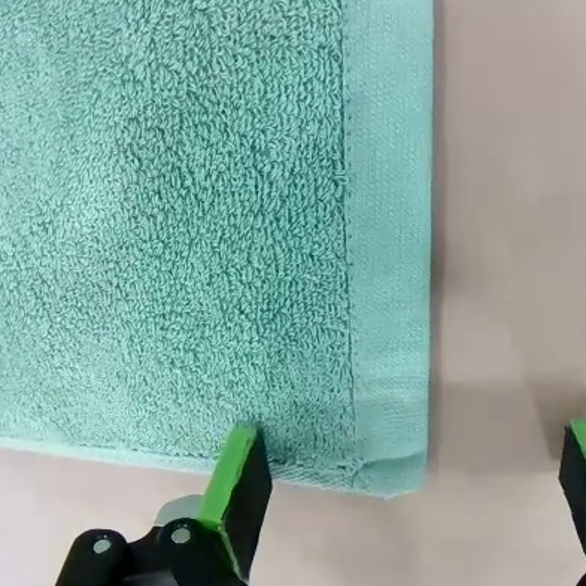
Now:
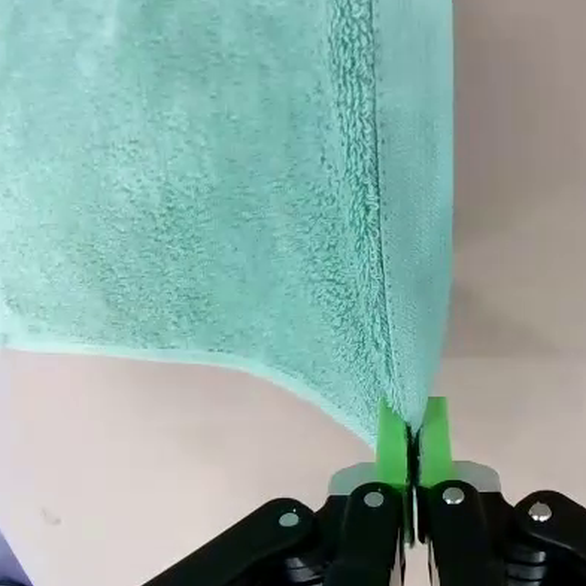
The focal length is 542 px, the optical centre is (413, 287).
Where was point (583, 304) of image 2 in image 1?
[478, 397]
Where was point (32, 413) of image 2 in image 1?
out of view
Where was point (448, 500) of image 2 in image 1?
on the gripper
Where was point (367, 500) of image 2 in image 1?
on the gripper
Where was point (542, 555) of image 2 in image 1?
on the gripper
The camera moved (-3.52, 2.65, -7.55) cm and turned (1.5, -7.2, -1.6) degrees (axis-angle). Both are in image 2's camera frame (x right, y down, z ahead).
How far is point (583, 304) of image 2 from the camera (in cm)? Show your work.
Same point in image 1: (478, 397)
Lens distortion: too large to triangulate
Depth ≈ 21.2 cm
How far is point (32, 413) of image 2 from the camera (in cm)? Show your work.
Same point in image 1: out of view, so can't triangulate
Depth ≈ 28.7 cm
